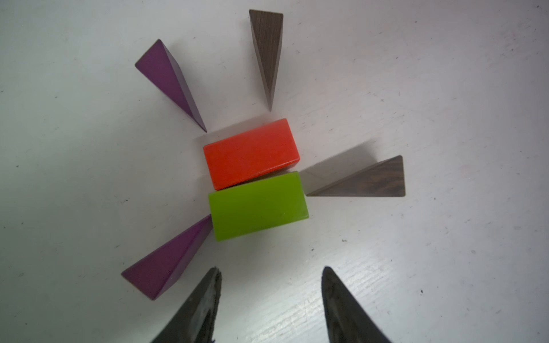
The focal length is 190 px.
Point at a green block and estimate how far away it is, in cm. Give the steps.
Pixel: (257, 204)
Endpoints: (212, 217), (303, 194)
Span in the image = √((303 - 212)² + (217 - 194)²) = 94 px
Real span ≈ 6.0 cm
Distance = focal length · real span / span in the image = 190 · 6.0 / 94 = 12.1 cm
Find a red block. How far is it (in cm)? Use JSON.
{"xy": [250, 154], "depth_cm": 12.8}
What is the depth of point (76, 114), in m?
0.161
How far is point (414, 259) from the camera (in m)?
0.145
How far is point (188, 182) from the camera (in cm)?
15.4
